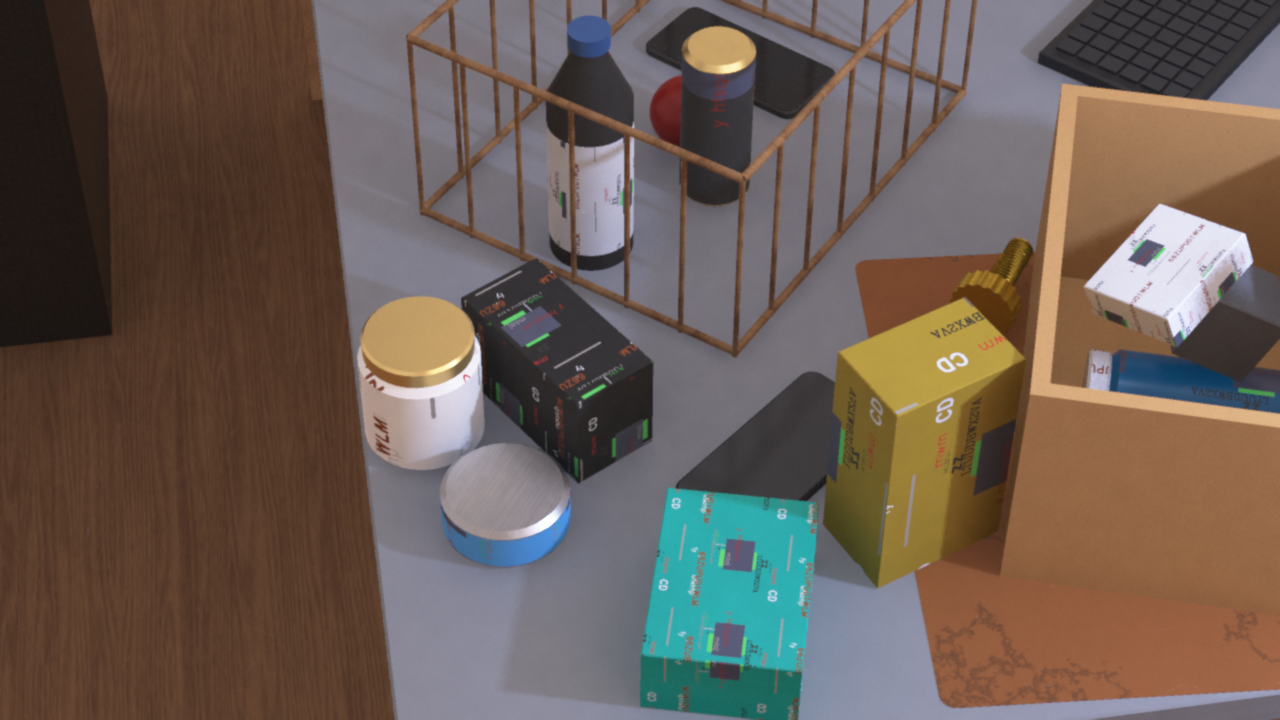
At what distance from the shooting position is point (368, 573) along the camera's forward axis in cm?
263.7

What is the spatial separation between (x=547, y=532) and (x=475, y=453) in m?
0.078

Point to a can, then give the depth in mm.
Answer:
[717, 110], 1804 mm

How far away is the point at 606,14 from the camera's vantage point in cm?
199.2

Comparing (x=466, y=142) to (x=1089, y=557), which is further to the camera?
(x=466, y=142)

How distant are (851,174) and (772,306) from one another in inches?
6.65

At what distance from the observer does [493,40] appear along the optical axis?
6.081 feet

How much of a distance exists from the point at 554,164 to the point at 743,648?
0.422 metres

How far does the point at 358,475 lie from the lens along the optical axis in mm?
2735

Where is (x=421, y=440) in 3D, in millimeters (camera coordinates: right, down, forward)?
(-145, 53, 1657)

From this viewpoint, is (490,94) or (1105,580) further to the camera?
(490,94)

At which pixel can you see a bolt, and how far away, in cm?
(997, 286), 174.9 cm

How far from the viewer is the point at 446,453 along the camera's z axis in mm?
1672

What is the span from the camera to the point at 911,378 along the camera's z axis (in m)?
1.521

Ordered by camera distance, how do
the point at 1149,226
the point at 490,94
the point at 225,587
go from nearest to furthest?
the point at 1149,226 < the point at 490,94 < the point at 225,587

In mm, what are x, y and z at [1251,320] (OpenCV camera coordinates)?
(394, -25, 1613)

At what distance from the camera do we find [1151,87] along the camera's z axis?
1.950 m

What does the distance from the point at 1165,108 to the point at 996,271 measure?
171mm

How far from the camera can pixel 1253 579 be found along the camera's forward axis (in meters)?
1.581
